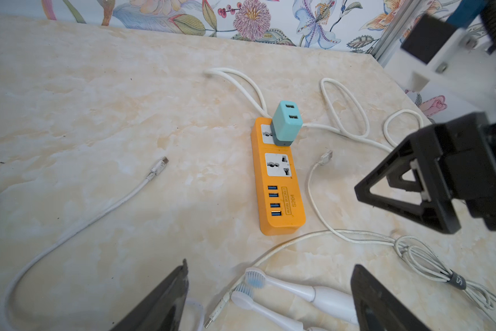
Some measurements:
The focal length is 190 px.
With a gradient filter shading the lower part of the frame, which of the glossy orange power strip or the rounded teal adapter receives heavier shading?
The glossy orange power strip.
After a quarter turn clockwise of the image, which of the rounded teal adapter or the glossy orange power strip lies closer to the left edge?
The glossy orange power strip.
